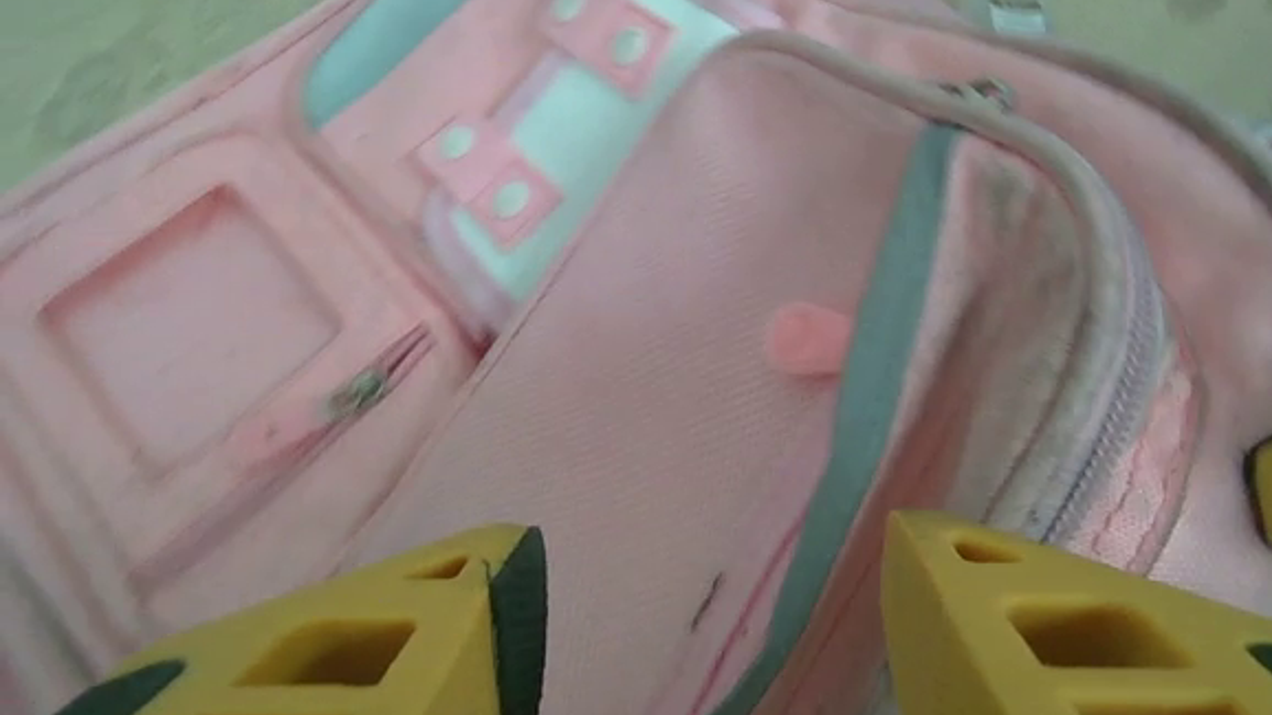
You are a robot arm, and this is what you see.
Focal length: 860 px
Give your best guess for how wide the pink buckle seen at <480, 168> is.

2.5 centimeters.

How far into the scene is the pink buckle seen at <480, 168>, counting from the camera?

28.3 centimeters.

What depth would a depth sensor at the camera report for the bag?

27.1 centimeters.

